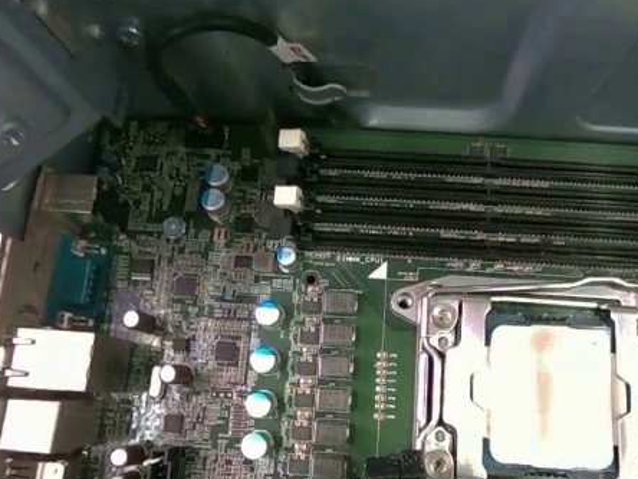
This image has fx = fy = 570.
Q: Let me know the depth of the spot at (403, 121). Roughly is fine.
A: ~21 cm
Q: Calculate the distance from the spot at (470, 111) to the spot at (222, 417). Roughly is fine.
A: ~13 cm
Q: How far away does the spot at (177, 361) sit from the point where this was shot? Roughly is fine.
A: ~19 cm
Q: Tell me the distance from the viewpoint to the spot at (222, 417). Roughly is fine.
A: ~19 cm
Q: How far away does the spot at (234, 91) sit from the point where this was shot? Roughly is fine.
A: ~19 cm
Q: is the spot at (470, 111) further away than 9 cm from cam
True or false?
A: true
